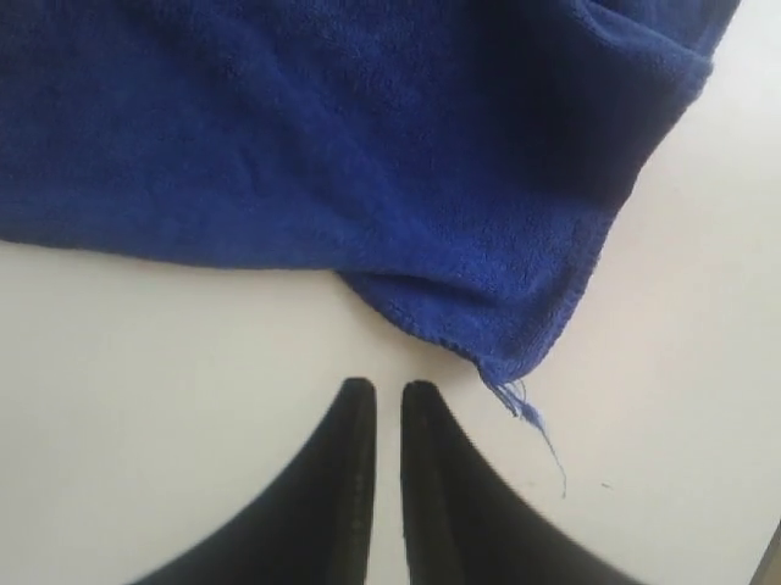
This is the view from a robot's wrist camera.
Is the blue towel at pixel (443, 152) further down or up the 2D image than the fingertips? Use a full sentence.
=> The blue towel at pixel (443, 152) is further up in the 2D image.
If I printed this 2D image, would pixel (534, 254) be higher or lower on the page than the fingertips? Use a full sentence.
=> In the 2D image, pixel (534, 254) appears higher than the fingertips.
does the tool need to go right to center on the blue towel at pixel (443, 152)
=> yes
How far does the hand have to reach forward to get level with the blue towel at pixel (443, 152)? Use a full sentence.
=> Looking down the gripper's axis, the fingertips are behind the blue towel at pixel (443, 152) by 14.2 cm.
